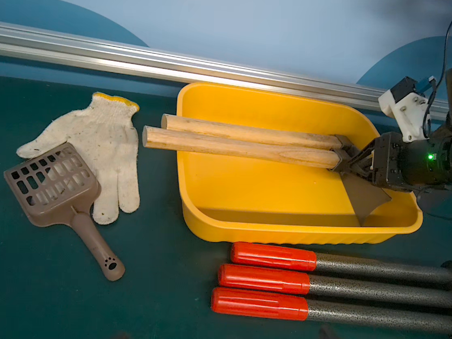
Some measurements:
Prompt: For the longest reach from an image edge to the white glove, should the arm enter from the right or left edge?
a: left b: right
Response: b

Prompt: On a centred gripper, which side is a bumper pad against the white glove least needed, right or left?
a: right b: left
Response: a

